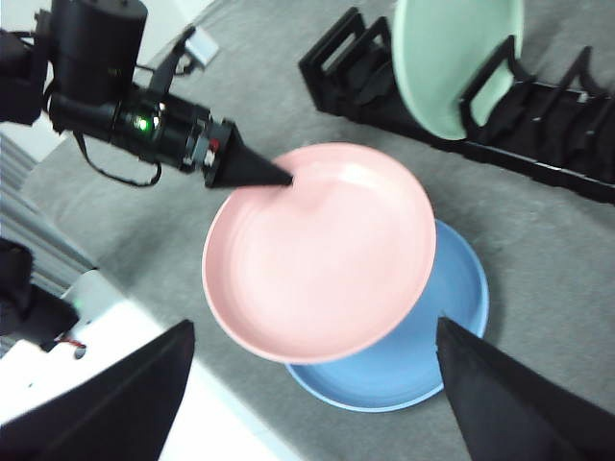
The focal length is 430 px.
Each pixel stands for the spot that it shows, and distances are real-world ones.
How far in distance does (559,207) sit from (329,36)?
0.348 metres

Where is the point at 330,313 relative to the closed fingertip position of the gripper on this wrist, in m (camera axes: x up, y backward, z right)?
(-0.037, -0.219, 0.011)

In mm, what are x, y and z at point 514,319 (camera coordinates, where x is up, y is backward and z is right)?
(-78, -375, 172)

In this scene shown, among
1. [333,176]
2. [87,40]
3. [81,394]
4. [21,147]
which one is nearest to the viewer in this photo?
[81,394]

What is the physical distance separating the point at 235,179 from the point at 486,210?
0.826 feet

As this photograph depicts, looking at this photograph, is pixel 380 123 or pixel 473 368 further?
pixel 380 123

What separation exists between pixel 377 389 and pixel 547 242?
8.11 inches

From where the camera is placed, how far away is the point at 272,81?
69.0cm

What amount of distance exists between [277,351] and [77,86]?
9.82 inches

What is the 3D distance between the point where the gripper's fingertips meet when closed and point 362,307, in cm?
21.8

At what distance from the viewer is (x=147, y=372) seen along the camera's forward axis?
94mm

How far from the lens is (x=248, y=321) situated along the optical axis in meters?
0.356

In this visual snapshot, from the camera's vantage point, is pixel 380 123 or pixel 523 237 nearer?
pixel 523 237

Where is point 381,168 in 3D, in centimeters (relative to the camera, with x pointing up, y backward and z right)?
(5.4, -38.2, 5.9)

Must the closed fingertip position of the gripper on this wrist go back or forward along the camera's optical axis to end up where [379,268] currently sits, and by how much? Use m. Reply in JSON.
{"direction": "forward", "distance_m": 0.227}

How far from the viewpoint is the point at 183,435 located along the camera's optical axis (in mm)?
423

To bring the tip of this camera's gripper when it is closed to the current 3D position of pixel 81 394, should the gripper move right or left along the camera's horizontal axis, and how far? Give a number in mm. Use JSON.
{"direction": "left", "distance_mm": 46}

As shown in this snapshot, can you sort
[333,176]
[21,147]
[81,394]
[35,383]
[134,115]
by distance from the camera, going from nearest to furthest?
[81,394]
[134,115]
[333,176]
[35,383]
[21,147]

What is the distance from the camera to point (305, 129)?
602 mm

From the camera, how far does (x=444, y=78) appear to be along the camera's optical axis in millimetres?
450

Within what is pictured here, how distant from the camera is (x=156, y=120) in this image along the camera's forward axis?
0.351 metres

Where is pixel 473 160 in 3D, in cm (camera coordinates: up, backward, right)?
(7.5, -47.9, 17.4)

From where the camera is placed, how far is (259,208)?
0.414 m

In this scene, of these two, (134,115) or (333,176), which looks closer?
(134,115)

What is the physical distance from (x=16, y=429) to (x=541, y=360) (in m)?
0.371

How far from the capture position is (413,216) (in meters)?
0.357

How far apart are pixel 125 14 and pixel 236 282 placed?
0.725 ft
